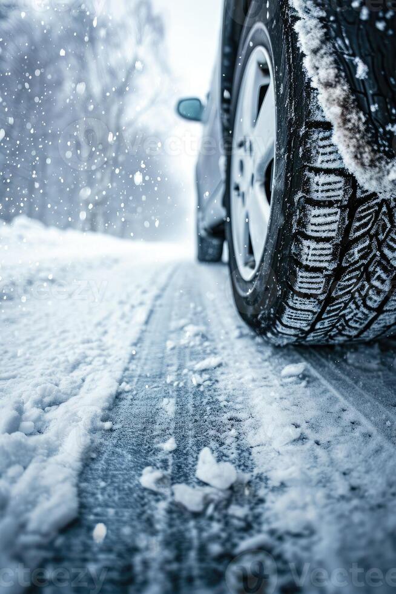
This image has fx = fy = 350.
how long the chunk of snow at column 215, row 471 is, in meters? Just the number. 0.046
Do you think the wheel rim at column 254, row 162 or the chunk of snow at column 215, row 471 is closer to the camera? chunk of snow
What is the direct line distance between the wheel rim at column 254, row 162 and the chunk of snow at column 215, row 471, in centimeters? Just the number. 49.1
